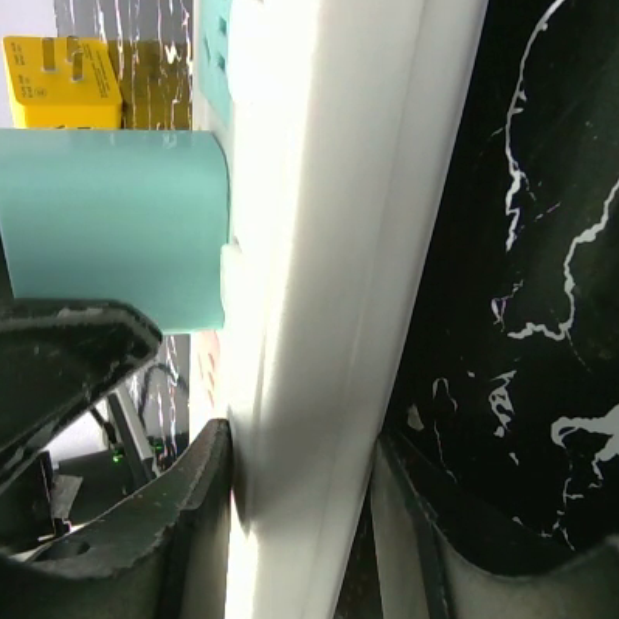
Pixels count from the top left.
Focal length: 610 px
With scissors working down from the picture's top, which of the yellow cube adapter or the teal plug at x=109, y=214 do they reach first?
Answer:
the yellow cube adapter
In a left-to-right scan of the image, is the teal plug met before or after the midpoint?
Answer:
before
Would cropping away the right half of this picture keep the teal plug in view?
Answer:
yes
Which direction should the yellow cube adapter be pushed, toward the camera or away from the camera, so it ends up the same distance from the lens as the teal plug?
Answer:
toward the camera
